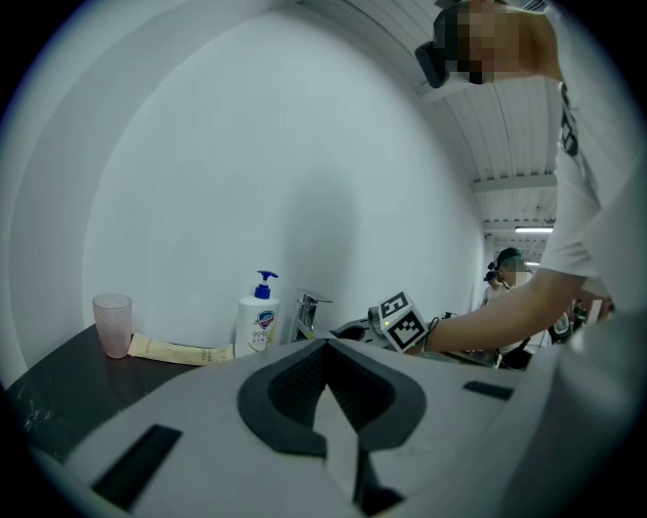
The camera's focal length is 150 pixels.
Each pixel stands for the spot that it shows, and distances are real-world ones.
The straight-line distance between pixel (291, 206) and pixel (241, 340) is 33.0 cm.
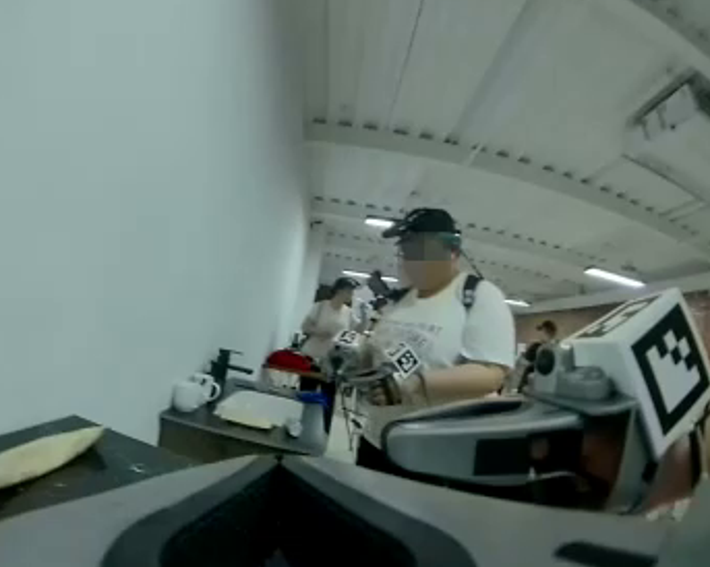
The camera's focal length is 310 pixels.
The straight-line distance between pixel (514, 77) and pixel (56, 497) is 290.0 cm.
